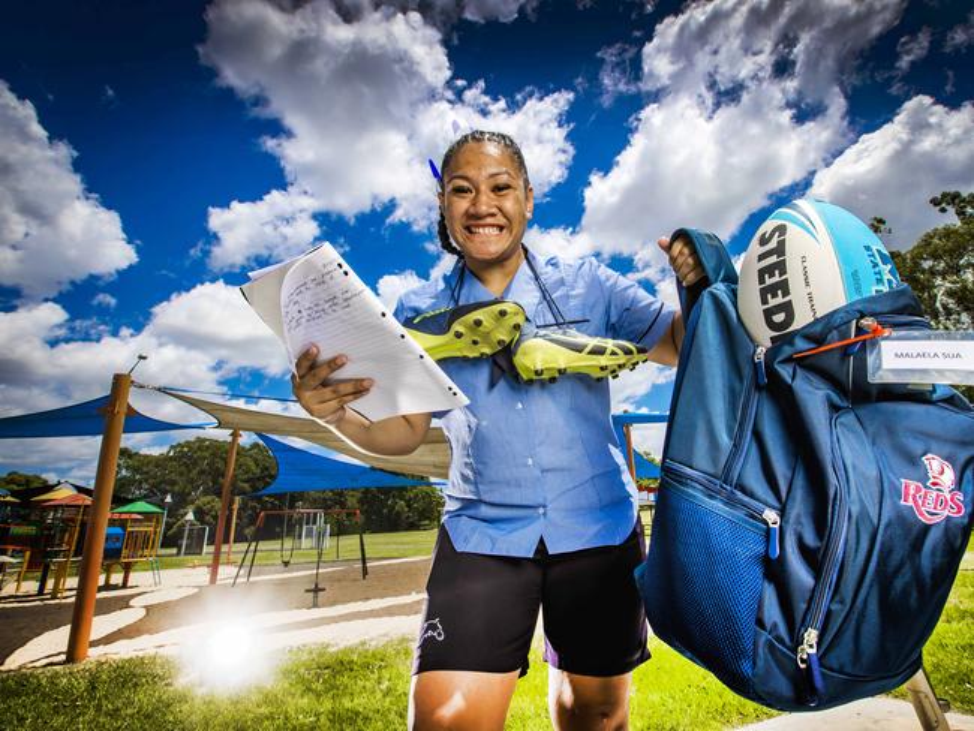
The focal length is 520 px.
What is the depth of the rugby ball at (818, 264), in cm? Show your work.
Endpoints: (739, 315), (885, 246)
Physical size ≈ 30.6 cm
Size in the image = √((885 − 739)² + (315 − 246)²) = 161 px
Distance = focal length × physical size / size in the image = 520 × 30.6 / 161 = 98.8 cm
